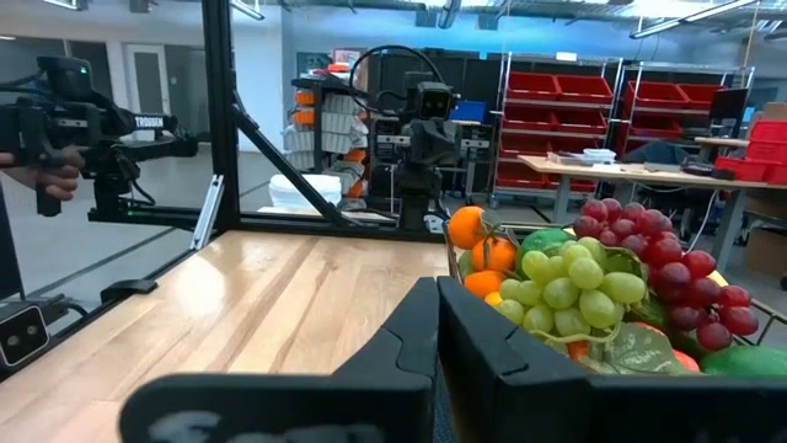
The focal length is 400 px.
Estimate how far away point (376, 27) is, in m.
5.375
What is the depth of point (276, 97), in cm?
552.6
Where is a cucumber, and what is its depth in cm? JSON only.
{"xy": [739, 361], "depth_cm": 22.7}
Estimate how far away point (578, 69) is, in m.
4.407
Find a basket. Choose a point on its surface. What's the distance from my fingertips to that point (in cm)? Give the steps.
Where the fingertips would meet: pixel (433, 291), depth: about 10.9 cm
Basket: pixel (583, 90), depth: about 426.6 cm
Ahead = object depth - fingertip depth = 426.6 - 10.9 = 415.7 cm
Right of the fingertips: about 202.7 cm
Down from the fingertips: about -146.0 cm
Distance = sqrt(ahead^2 + right^2 + down^2) = sqrt(415.7^2 + 202.7^2 + (-146.0)^2) = 485.0 cm
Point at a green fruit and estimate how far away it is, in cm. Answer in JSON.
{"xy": [624, 287], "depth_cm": 22.3}
